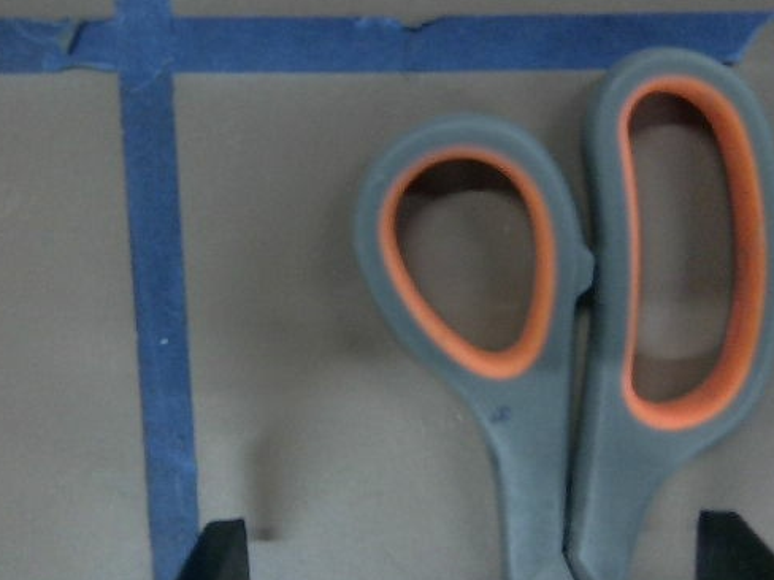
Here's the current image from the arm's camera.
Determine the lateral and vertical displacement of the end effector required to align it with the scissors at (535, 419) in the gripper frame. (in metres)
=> 0.012 meters to the right; 0.031 meters up
